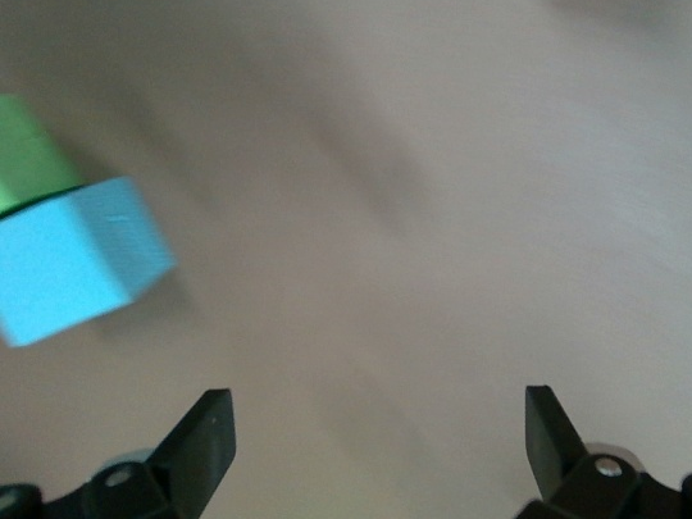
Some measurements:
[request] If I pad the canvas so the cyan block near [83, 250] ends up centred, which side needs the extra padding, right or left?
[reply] left
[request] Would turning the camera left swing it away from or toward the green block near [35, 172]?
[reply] toward
